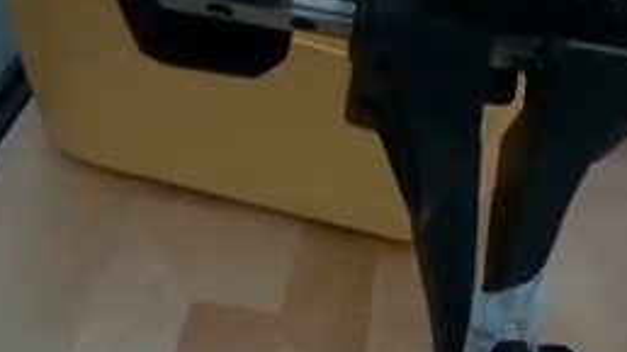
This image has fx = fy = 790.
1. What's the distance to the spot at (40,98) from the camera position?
Around 42 cm.
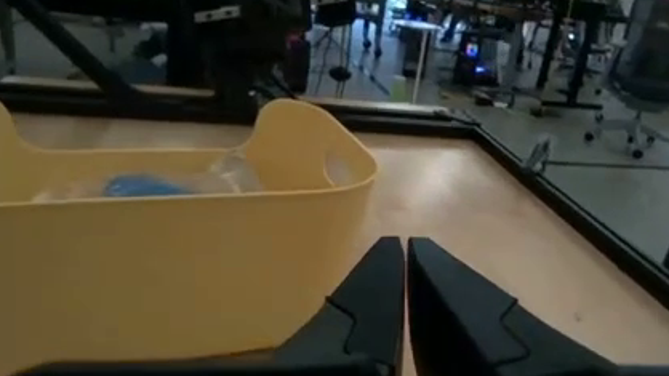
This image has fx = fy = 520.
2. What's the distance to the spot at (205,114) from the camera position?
Around 72 cm.
